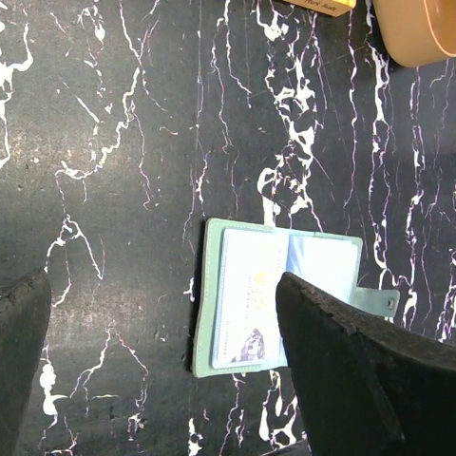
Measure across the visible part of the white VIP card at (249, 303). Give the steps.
True size ≈ 9.1 cm
Opposite edges: (246, 364), (254, 232)
Size in pixels = √((254 − 246)² + (364 − 232)²) = 132 px
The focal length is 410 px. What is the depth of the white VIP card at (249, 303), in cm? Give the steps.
Depth = focal length × true size / size in pixels = 410 × 9.1 / 132 = 28.3 cm
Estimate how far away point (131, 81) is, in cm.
24.2
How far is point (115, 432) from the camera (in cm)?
24.6
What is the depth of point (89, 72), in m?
0.228
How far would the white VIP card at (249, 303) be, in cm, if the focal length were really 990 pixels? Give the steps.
Depth = focal length × true size / size in pixels = 990 × 9.1 / 132 = 68.2 cm
